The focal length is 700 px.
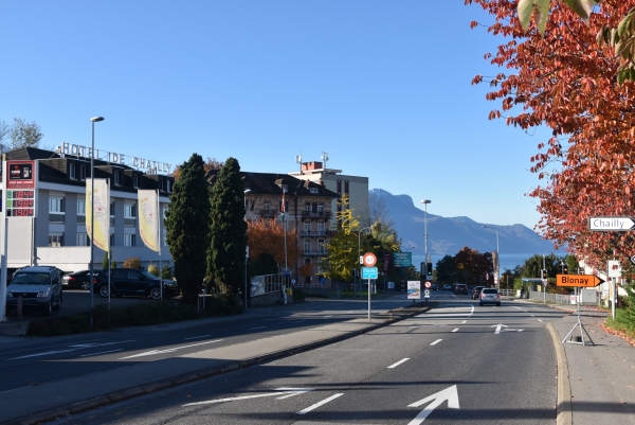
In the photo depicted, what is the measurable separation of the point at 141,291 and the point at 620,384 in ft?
114

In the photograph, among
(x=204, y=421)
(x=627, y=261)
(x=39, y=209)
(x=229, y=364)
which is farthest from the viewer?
(x=39, y=209)

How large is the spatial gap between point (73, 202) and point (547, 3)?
61763mm

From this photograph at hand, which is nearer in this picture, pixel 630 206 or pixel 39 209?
pixel 630 206

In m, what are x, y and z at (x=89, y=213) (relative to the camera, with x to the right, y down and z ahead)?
(-11.19, 0.05, 34.16)

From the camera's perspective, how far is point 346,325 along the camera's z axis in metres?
28.2

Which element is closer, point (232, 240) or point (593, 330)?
point (593, 330)

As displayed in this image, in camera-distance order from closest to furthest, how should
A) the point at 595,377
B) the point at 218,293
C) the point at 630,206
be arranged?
the point at 595,377
the point at 630,206
the point at 218,293

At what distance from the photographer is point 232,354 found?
17703 millimetres

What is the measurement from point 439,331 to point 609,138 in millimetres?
16477

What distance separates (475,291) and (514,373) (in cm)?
6532

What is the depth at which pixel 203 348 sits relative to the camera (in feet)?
66.5

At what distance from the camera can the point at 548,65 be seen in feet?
41.0

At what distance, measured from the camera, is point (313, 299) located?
2911 inches

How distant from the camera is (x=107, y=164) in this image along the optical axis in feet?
237

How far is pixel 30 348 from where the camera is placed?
2197cm

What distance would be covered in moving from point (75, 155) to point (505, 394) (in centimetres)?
6463

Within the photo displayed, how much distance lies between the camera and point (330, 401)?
11.2 meters

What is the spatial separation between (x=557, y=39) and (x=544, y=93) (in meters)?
1.00

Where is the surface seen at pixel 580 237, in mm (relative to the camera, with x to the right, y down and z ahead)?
(14087, 1361, 37281)

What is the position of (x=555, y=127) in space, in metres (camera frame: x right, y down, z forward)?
(4.49, -1.60, 13.14)

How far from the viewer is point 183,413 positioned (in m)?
10.2

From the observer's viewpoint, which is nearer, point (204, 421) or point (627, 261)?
point (204, 421)
